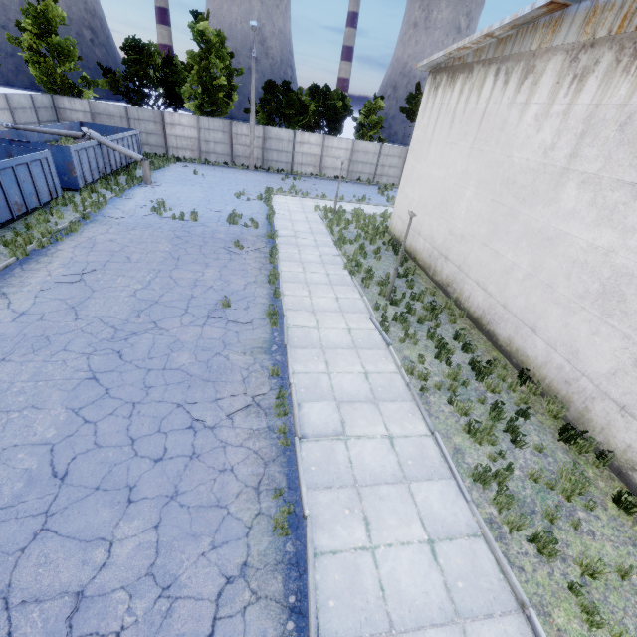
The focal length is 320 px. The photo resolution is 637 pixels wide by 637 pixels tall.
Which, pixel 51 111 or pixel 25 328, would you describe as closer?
pixel 25 328

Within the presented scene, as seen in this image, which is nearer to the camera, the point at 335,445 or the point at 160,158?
the point at 335,445

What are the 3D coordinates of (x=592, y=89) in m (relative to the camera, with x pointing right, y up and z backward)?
(6.58, 5.51, -7.64)

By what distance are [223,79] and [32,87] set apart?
3255 inches

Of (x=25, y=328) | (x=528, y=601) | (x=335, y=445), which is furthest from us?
(x=25, y=328)

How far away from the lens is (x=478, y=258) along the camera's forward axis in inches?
448

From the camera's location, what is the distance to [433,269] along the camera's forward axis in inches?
560

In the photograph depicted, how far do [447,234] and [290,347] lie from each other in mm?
8680

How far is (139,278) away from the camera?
36.2ft

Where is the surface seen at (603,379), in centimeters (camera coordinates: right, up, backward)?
(644, -138, -719)

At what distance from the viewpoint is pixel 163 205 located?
17.5 m

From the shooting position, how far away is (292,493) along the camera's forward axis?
18.5 feet

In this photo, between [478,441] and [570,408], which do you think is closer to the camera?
[478,441]

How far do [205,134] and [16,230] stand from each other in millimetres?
21280

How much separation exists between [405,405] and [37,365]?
338 inches

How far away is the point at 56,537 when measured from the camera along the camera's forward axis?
4.62m

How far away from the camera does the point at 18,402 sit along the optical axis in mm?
6371

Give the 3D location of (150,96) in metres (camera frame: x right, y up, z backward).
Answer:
(-17.05, 22.61, -32.38)

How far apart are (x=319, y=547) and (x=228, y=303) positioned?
717cm

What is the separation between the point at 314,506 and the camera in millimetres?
5496

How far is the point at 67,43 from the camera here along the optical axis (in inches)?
1069

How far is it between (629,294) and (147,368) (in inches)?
427

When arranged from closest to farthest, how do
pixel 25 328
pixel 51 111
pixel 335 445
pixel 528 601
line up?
pixel 528 601 < pixel 335 445 < pixel 25 328 < pixel 51 111
